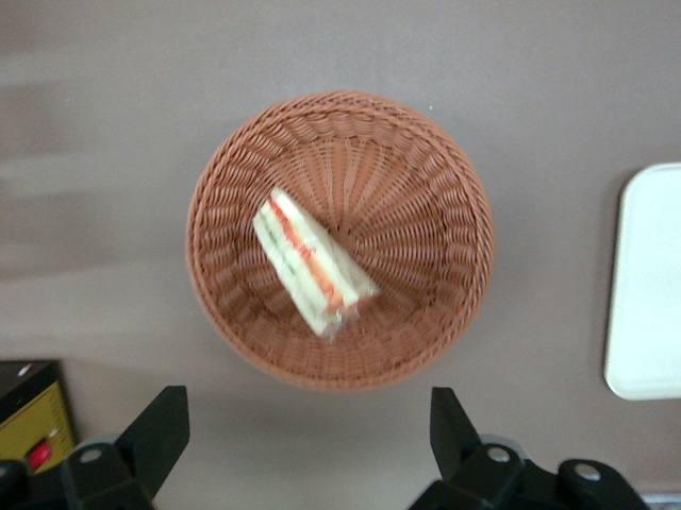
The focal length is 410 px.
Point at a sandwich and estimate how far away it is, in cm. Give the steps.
Position in the image: (314, 260)
Opposite edges: (282, 283), (331, 237)
Apparent size = √((331 - 282)² + (283 - 237)²) = 67 px
Actual size ≈ 6.0 cm
Depth = focal length · actual size / apparent size = 410 · 6.0 / 67 = 36.7 cm
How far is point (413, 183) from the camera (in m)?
0.41
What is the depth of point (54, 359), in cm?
48.9
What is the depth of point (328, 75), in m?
0.40
